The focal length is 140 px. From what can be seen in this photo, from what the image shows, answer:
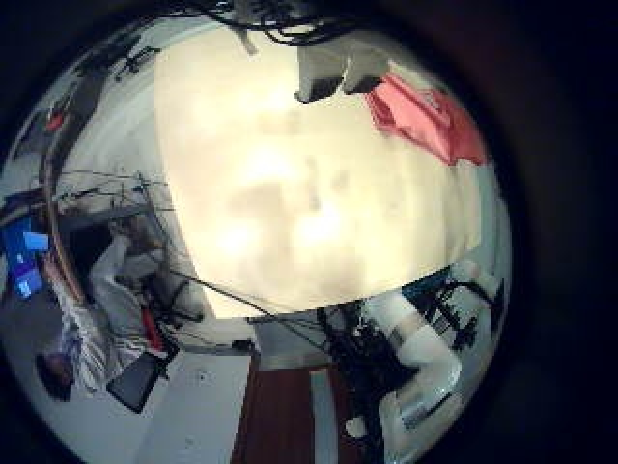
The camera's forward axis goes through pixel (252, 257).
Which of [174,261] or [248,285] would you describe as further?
[174,261]

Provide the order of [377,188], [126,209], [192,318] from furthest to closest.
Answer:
[192,318] → [126,209] → [377,188]

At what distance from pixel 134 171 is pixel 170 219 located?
24.52 inches

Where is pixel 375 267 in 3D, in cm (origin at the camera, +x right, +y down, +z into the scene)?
(24.6, 2.1, 23.3)

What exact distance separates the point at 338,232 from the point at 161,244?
1302mm

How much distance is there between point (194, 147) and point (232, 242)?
0.591 feet

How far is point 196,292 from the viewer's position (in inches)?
51.05

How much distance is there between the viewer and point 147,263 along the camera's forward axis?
89.9 cm

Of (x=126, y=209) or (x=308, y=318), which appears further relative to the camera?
(x=126, y=209)

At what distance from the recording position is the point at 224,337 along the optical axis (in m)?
1.48

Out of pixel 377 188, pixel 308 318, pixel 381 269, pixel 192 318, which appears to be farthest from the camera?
pixel 192 318

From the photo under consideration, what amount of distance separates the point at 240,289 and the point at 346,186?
0.27 meters

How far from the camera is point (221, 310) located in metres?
0.31

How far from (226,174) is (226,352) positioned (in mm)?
1818

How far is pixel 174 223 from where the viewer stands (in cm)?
105.7

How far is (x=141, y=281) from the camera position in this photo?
51.43 inches

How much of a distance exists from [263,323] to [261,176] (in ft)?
1.67

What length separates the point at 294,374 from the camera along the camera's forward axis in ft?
4.00

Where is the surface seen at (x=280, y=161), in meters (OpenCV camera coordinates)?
(0.043, -0.147, 0.193)

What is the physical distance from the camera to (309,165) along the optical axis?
0.19 metres

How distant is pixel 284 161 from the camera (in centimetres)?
19.2

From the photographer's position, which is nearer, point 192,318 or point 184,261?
point 184,261

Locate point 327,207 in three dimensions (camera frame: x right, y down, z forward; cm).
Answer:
(12.0, -8.0, 20.9)
